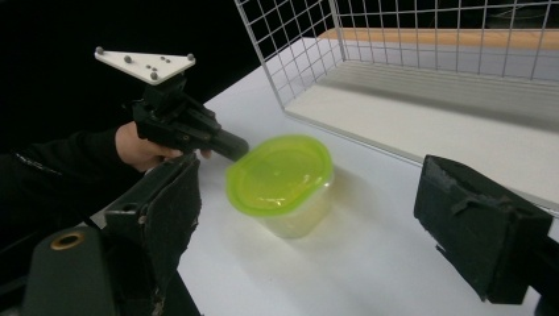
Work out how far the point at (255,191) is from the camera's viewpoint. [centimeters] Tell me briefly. The depth of the point at (255,191) is 27.5 cm.
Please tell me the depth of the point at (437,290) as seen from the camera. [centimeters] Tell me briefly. From the viewpoint of this photo, the point at (437,290) is 20.9 cm away.
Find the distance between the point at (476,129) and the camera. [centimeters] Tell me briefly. Measured from the camera, the point at (476,129) is 28.7 cm away.
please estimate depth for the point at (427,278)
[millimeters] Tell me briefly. The distance between the lens and the point at (427,278) is 217 mm.
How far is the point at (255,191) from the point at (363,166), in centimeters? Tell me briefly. Straight-line distance, the point at (255,191) to the point at (363,166): 13.1 cm.
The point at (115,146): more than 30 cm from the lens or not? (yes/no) yes
